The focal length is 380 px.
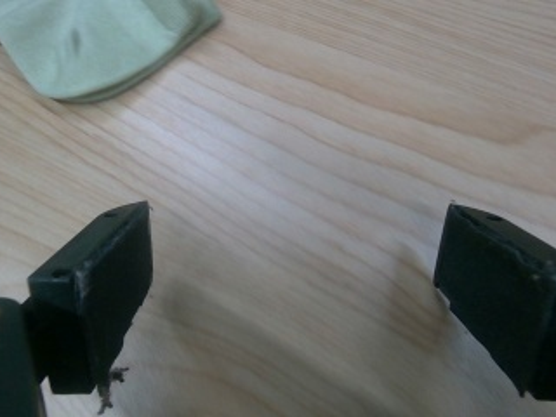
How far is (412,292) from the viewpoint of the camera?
0.353 feet

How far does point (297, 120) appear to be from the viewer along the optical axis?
13.2 cm

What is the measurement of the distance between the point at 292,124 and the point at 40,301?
0.10m

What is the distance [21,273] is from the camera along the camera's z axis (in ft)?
0.36

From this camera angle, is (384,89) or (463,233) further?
(384,89)

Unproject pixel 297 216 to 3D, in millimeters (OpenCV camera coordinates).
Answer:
(6, 2, 117)

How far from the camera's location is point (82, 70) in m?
0.14

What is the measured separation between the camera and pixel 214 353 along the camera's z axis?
0.10 m

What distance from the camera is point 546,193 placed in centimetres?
12.0

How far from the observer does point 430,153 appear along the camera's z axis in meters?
0.13

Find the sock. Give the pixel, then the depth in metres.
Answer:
(89,44), 0.148 metres

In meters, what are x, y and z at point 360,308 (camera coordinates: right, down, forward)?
(0.023, 0.028, 0.106)

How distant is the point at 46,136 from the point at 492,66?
0.16 m

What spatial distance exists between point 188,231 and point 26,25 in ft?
0.38

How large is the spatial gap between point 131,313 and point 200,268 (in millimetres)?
32

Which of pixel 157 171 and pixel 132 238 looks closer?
pixel 132 238

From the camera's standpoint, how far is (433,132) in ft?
0.42

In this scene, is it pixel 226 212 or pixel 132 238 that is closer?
pixel 132 238
